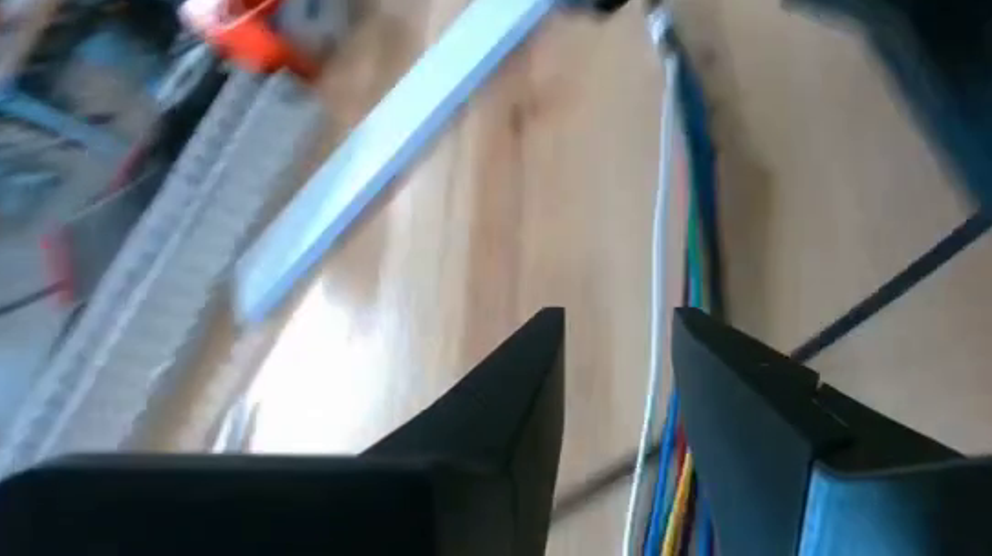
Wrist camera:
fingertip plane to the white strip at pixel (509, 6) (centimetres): 25.9
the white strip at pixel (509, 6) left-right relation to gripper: left
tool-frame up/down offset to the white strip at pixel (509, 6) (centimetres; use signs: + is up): +6.1
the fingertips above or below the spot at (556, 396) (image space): above
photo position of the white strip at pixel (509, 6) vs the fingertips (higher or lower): higher
